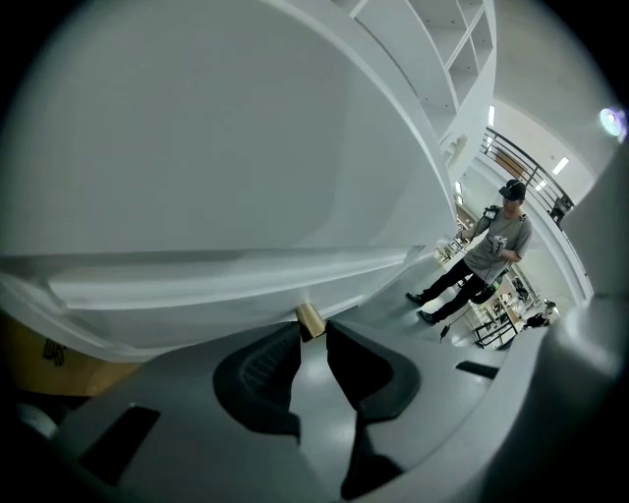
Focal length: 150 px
The z-distance from the camera to the spot at pixel <359, 198> is 6.8 cm.
The z-distance from the camera to the small tan drawer knob @ <310, 320> is 10.6 cm.
The offset in depth of the spot at pixel <330, 279> relative to the spot at pixel <320, 166> is 6.6 cm.
Relative to the camera, the spot at pixel <426, 316> sits at a depth of 139.5 cm.
The distance between the lens and the spot at pixel <306, 271> is 9.9 cm.
Along the camera's viewing axis, the spot at pixel <345, 134> is 4.3 cm out.
